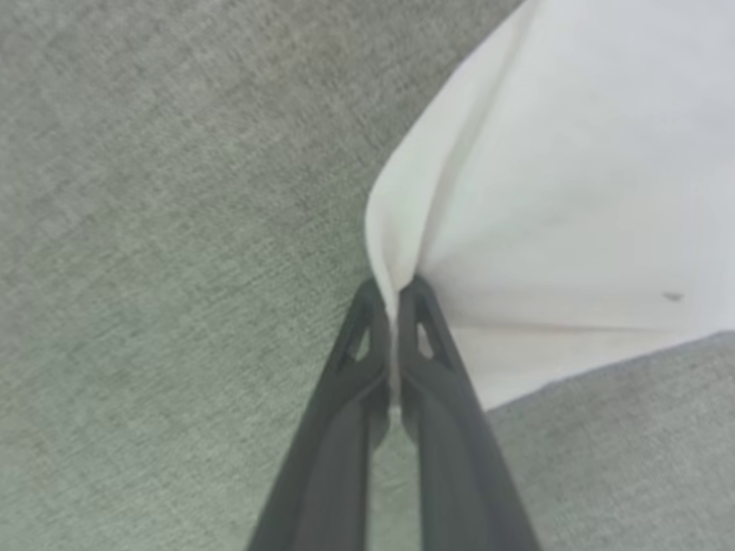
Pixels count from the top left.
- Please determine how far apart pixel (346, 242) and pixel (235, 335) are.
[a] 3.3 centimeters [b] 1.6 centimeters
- a
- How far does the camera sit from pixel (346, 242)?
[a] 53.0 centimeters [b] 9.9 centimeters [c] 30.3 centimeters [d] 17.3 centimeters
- b
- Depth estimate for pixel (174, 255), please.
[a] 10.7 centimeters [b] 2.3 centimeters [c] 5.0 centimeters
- a
